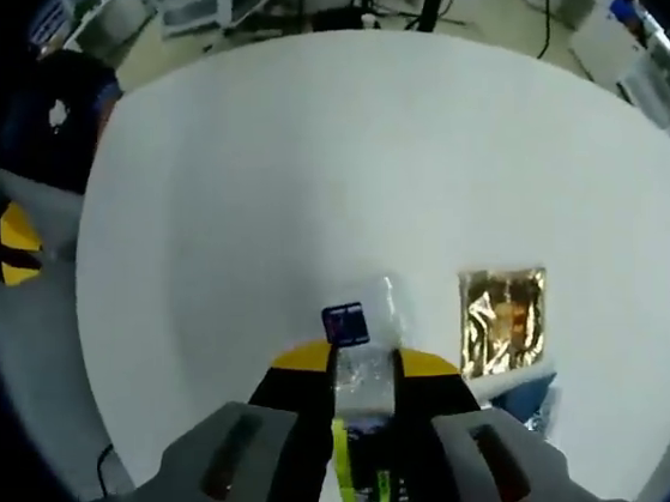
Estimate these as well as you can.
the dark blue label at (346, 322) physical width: 0.020 metres
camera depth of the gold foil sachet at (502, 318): 0.127 metres
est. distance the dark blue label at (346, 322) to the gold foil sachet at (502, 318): 0.091 metres
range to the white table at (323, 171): 0.142 metres
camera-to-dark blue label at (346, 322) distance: 0.119 metres
